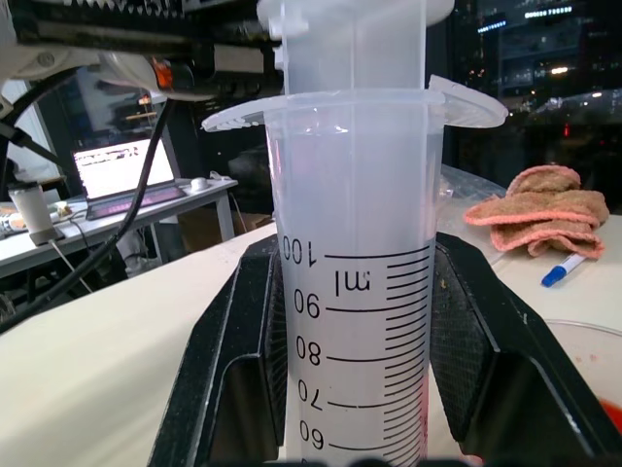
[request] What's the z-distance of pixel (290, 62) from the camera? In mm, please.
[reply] Depth: 72 millimetres.
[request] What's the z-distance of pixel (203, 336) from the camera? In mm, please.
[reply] Depth: 64 millimetres.
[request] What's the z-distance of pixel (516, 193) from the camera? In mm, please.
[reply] Depth: 553 millimetres.
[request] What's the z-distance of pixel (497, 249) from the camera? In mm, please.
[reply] Depth: 498 millimetres.
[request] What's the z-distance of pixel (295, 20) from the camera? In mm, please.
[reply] Depth: 69 millimetres.
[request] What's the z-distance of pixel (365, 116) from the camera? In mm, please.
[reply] Depth: 65 millimetres.
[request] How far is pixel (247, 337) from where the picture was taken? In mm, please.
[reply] Close to 62 millimetres.
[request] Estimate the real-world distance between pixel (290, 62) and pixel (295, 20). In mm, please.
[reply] approx 7 millimetres
